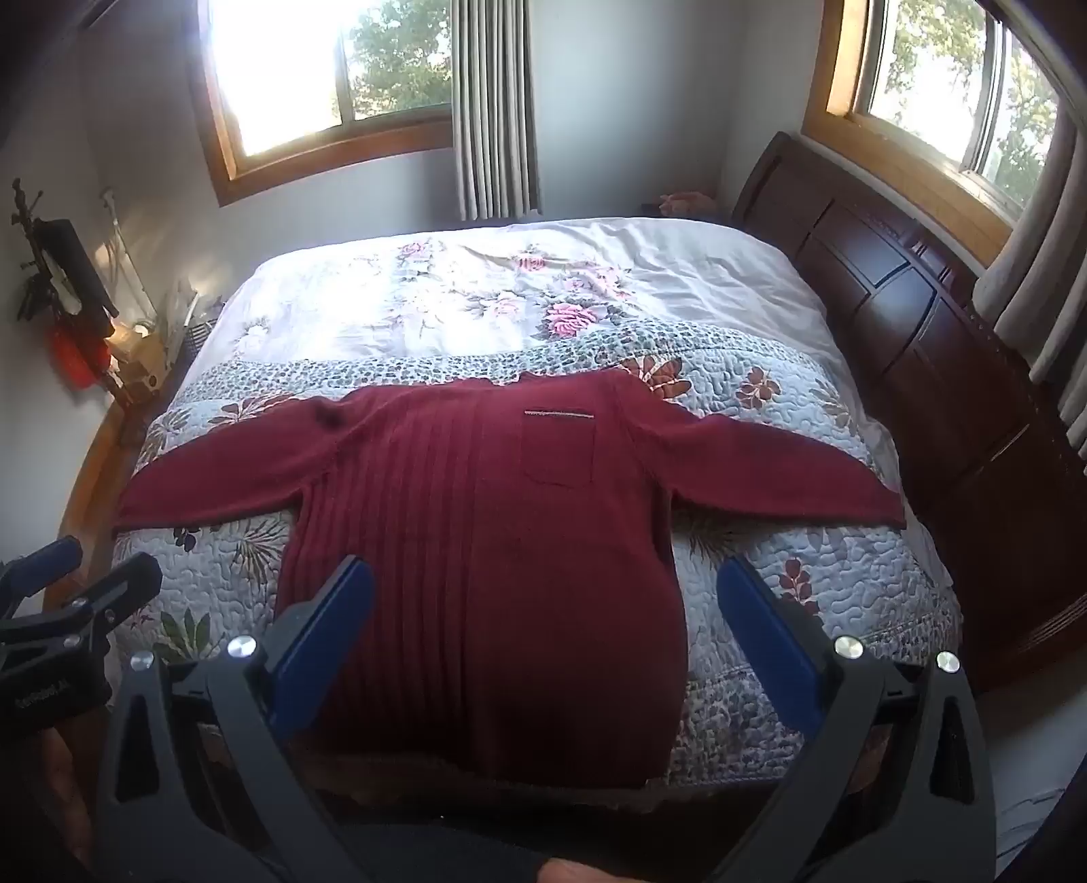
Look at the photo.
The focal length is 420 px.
**Question:** If the robot picked up the dark red garment at pixel [522, 648], which way would it have to carry it in the image to reach the dark wooden headboard at pixel [824, 222], down or up?
a) down b) up
**Answer:** b)

**Question:** Horizontally in the photo, is the path from the dark red garment at pixel [522, 648] to the dark wooden headboard at pixel [824, 222] to the right or to the left?
a) right b) left
**Answer:** a)

**Question:** Look at the dark wooden headboard at pixel [824, 222]. Is the dark red garment at pixel [522, 648] closer to the camera than that, or farther?
a) closer b) farther
**Answer:** a)

**Question:** In terms of the image's left and right, which way does the dark wooden headboard at pixel [824, 222] go to reach the chest pocket?
a) right b) left
**Answer:** b)

**Question:** Would the chest pocket be too wide to fit between fingers spread 5 cm apart?
a) No b) Yes
**Answer:** b)

**Question:** The chest pocket stays put while the dark wooden headboard at pixel [824, 222] is moved to it. Is that move closer to the camera or farther from the camera?
a) farther b) closer
**Answer:** b)

**Question:** Does the chest pocket need to move down or up in the image so that it reaches the dark wooden headboard at pixel [824, 222]?
a) down b) up
**Answer:** b)

